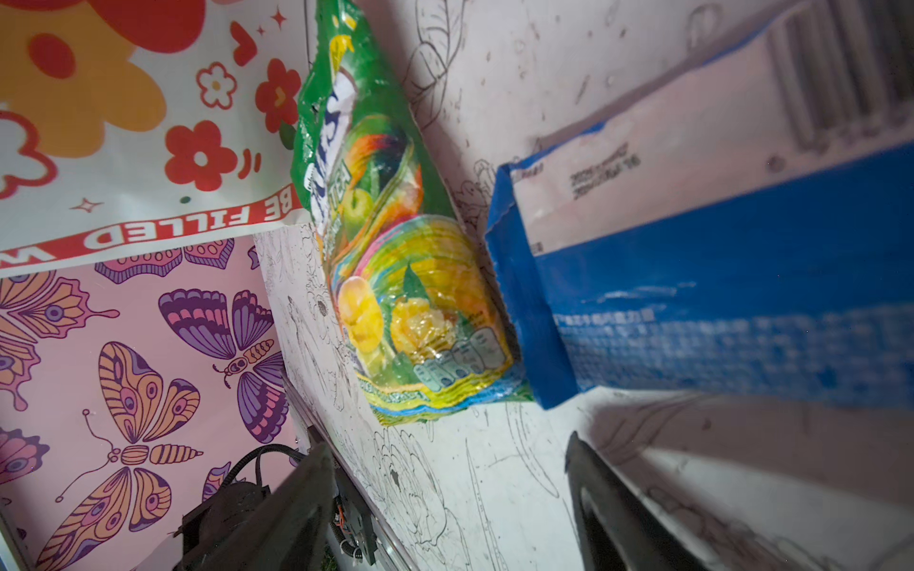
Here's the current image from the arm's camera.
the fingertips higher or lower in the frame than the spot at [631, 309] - lower
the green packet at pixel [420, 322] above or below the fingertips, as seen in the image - above
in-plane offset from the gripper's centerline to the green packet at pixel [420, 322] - 0.008 metres left, 0.025 metres up
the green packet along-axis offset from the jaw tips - 0.032 metres
